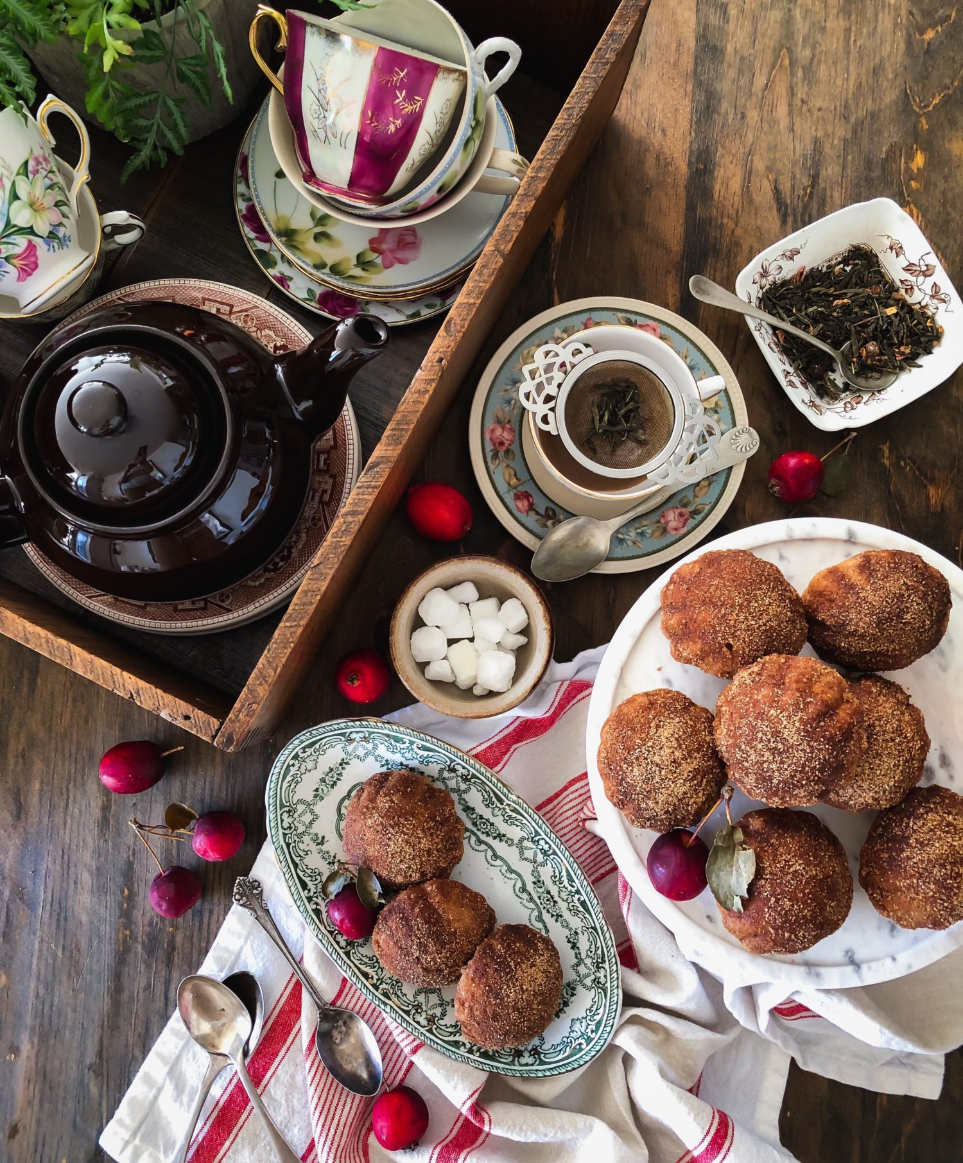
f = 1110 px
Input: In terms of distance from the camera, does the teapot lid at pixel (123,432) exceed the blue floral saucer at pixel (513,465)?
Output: nope
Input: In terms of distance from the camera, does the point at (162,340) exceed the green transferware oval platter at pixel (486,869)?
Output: nope
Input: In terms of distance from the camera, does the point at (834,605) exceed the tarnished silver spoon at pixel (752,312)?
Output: nope
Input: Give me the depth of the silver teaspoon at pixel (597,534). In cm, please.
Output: around 58.3 cm
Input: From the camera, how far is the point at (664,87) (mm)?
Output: around 641 mm
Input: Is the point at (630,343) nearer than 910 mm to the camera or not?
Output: yep
